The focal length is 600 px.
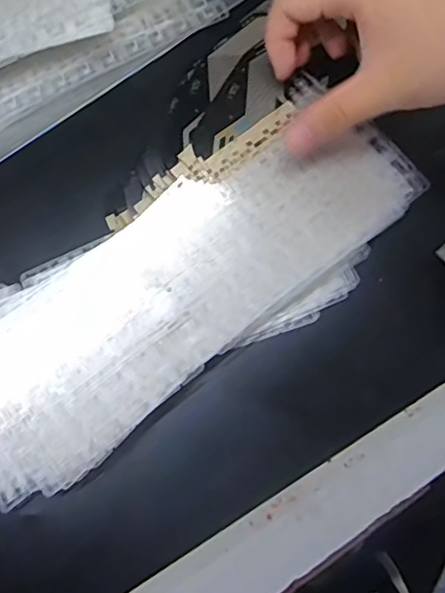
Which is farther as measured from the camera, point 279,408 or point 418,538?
point 418,538

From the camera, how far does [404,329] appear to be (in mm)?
342

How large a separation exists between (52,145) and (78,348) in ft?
0.465

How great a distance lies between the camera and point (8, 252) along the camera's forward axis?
1.139 ft

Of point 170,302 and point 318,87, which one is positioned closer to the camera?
point 170,302

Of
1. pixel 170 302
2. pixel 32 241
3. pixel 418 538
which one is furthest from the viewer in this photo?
pixel 418 538

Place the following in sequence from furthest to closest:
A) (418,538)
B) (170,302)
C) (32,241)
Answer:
(418,538), (32,241), (170,302)

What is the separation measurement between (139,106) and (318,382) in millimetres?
198

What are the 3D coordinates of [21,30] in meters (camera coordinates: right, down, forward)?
(-0.114, -0.152, 0.324)

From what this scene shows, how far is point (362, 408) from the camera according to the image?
33.2cm

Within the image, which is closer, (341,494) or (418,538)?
(341,494)

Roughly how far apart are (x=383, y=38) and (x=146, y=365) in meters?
0.197

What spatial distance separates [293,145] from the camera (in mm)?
312

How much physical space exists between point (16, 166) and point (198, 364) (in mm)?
175

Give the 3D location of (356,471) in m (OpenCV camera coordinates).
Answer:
(0.069, 0.090, 0.324)

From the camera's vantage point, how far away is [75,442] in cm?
30.2

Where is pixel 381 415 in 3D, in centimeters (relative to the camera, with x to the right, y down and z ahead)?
(8.4, 6.3, 33.2)

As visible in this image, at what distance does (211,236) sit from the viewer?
0.321 meters

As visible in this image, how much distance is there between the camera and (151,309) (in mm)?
314

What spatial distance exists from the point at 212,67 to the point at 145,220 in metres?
0.105

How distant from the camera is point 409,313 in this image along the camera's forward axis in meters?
0.344

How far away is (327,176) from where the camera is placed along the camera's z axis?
1.106 ft

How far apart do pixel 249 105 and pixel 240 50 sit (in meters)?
0.043
